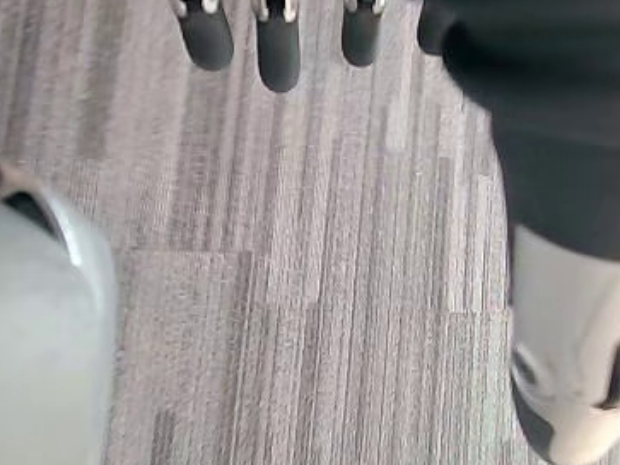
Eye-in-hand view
Between the surface at (229, 235) and the surface at (7, 113), the object deeper in the scene is the surface at (229, 235).
Of the surface at (456, 113) and the surface at (508, 43), the one with the larger depth is the surface at (456, 113).
From the camera, the surface at (484, 211) is more distant than the surface at (57, 178) by 31.4 cm.
